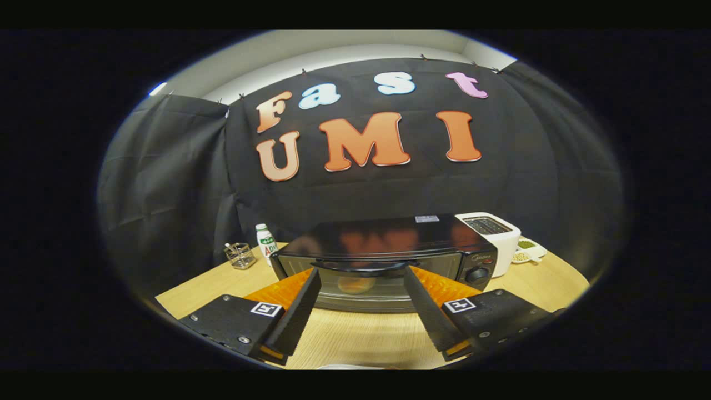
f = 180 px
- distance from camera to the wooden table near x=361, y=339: 9.7 inches
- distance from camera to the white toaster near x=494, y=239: 12.4 inches
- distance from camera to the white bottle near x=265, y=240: 25.6 inches
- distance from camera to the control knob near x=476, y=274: 8.4 inches
